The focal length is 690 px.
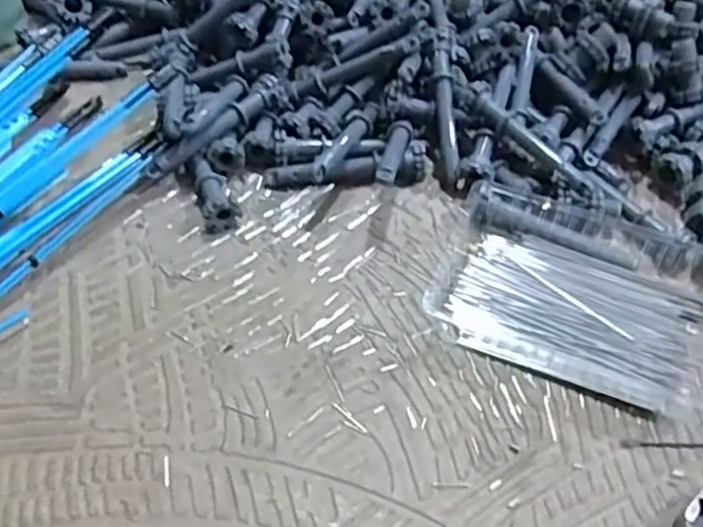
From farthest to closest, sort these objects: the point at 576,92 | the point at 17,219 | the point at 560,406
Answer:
1. the point at 576,92
2. the point at 17,219
3. the point at 560,406

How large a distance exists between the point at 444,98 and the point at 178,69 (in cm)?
17.0

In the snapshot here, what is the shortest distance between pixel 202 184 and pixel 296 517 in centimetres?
19.2

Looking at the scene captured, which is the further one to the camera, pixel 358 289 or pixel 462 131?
pixel 462 131

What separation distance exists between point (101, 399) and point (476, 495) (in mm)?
178

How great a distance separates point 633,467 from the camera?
310 mm

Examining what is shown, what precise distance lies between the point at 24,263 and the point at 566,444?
0.289m

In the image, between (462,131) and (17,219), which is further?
(462,131)

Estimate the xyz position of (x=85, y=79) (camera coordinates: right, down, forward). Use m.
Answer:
(-0.176, -0.122, 0.463)

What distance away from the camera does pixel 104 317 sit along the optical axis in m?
0.356

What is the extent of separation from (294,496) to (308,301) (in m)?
0.103

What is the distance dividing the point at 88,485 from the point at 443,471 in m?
0.155

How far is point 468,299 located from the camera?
14.40 inches

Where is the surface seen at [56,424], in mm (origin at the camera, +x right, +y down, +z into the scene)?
(-133, 73, 317)

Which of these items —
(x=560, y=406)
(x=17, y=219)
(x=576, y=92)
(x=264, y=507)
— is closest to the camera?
(x=264, y=507)

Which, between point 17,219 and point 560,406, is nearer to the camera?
point 560,406

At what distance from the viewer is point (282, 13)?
452mm

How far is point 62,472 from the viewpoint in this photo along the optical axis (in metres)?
0.305

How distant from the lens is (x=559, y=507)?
29.9cm

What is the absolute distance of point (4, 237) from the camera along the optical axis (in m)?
0.360

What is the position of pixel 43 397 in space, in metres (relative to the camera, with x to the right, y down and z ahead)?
(-0.143, 0.062, 0.326)

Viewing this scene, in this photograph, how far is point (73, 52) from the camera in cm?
36.7

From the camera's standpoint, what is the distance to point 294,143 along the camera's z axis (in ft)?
1.353
